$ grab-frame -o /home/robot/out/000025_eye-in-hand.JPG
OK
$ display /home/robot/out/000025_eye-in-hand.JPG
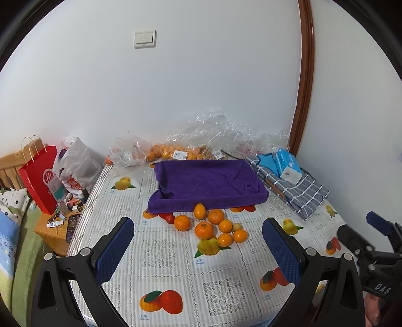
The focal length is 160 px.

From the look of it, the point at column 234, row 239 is 13 inches from the camera.
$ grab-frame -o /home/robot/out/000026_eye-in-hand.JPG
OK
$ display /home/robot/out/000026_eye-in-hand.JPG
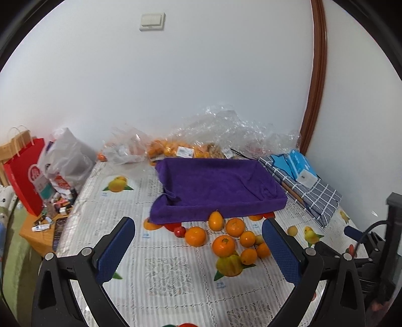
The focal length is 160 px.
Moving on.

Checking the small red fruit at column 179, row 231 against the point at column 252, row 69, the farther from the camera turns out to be the point at column 252, row 69.
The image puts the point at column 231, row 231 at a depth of 12 inches.
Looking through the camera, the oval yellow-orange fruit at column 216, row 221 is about 12 inches away.
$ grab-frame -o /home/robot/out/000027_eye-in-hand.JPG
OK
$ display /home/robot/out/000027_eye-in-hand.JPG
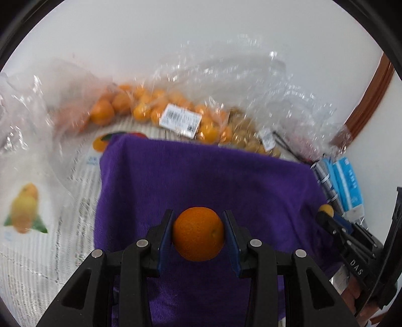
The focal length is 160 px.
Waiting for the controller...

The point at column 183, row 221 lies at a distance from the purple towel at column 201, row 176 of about 4 inches.
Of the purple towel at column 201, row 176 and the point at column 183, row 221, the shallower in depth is the point at column 183, row 221.
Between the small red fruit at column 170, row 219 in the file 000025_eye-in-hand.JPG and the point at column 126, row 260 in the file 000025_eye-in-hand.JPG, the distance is 6 inches.
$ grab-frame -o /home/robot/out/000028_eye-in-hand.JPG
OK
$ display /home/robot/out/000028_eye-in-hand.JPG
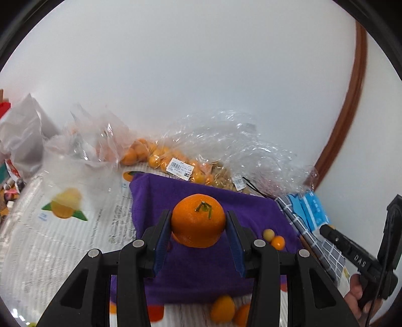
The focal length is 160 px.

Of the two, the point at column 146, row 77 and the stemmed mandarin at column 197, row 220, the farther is the point at column 146, row 77.
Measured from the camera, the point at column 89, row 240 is 6 inches away.
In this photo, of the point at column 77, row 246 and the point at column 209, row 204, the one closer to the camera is the point at column 209, row 204.
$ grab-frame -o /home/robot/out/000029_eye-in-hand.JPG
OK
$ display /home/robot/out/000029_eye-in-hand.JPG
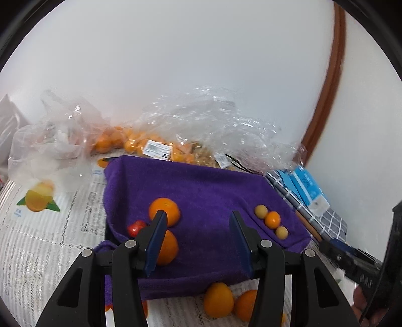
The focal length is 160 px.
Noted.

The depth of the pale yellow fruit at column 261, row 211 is 11 inches.
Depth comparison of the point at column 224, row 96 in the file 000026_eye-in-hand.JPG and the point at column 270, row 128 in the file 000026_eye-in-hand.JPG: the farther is the point at column 270, row 128 in the file 000026_eye-in-hand.JPG.
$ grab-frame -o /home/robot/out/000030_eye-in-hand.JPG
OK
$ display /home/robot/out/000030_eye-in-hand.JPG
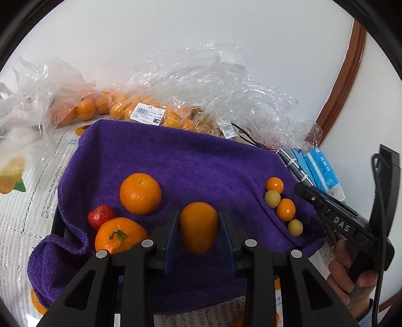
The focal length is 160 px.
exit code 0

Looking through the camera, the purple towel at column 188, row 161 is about 9 inches away.
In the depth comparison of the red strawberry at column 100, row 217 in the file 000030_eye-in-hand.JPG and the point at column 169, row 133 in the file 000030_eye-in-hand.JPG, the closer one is the red strawberry at column 100, row 217 in the file 000030_eye-in-hand.JPG.
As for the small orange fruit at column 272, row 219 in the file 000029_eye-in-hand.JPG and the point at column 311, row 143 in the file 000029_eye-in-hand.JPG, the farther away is the point at column 311, row 143 in the file 000029_eye-in-hand.JPG.
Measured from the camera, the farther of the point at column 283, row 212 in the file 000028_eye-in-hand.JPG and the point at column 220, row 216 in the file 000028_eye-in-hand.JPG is the point at column 283, row 212 in the file 000028_eye-in-hand.JPG.
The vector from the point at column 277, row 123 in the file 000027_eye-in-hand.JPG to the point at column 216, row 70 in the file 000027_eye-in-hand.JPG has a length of 6 inches.
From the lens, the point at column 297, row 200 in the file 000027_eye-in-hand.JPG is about 9 inches away.
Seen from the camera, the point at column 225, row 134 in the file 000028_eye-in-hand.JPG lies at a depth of 17 inches.
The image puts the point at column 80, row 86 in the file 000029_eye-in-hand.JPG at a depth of 10 inches.
